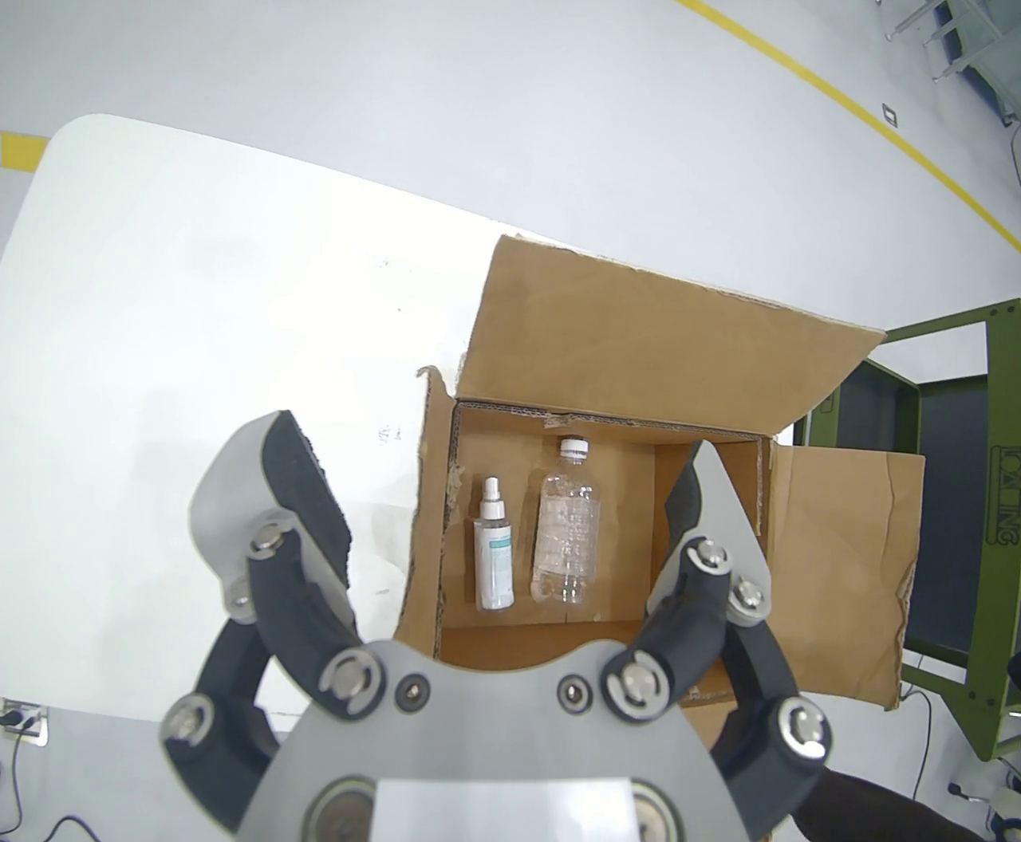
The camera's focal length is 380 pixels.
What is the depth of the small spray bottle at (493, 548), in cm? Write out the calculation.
Actual size ≈ 13.6 cm
Edges: (491, 477), (495, 610)
Size in the image = sqrt((495 - 491)^2 + (610 - 477)^2) = 133 px
Depth = focal length * actual size / size in the image = 380 * 13.6 / 133 = 38.9 cm
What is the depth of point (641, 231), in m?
1.265
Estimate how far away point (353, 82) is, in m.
1.015
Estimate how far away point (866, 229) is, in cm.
165.4
